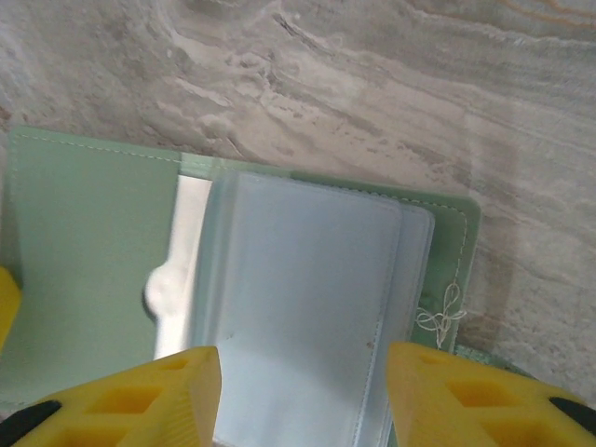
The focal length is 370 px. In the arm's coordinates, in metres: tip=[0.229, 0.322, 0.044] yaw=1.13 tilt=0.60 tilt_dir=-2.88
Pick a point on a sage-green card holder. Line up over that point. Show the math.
Sage-green card holder: at (88, 202)
Where the gripper would land: (332, 335)
Offset right in the picture ≈ -0.112 m
Offset up in the picture ≈ 0.047 m
Picture right, in the arm's axes = (cos(yaw), sin(yaw)) = (cos(1.13), sin(1.13)) = (0.427, 0.904)
Picture up, in the arm's axes = (-sin(yaw), cos(yaw)) = (-0.904, 0.427)
Move = offset right × picture right + offset up × picture up = -0.112 × (0.427, 0.904) + 0.047 × (-0.904, 0.427) = (-0.090, -0.081) m
Goal = tip + move = (0.229, 0.322) + (-0.090, -0.081) = (0.139, 0.241) m
Length of the move = √((-0.090)² + (-0.081)²) = 0.121 m
Lined up before the move (within 0.02 m)? 0.121 ≥ 0.02, so no
